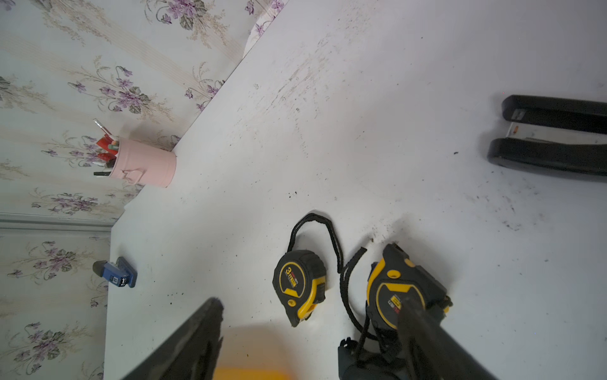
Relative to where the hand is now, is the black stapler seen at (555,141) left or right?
Right for the black stapler seen at (555,141).
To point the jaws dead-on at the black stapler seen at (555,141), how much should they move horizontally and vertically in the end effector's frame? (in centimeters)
Move the gripper 17.6 cm to the right and 4.8 cm up.
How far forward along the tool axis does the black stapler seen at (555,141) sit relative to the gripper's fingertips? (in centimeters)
8.8 cm ahead.
